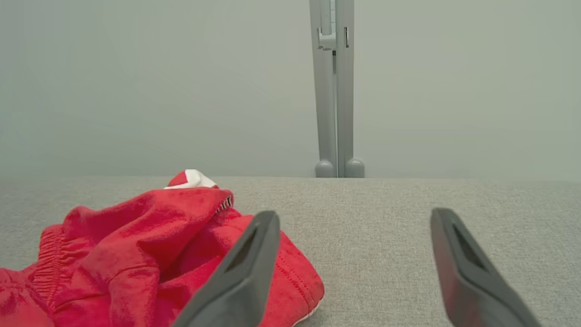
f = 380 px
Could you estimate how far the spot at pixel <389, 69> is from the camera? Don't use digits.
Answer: Six hundred sixty-four millimetres.
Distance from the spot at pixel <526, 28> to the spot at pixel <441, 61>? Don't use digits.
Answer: One hundred forty-four millimetres.
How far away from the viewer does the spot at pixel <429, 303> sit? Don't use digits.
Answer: Two hundred sixty-two millimetres.
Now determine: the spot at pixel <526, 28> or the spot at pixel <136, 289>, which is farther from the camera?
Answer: The spot at pixel <526, 28>.
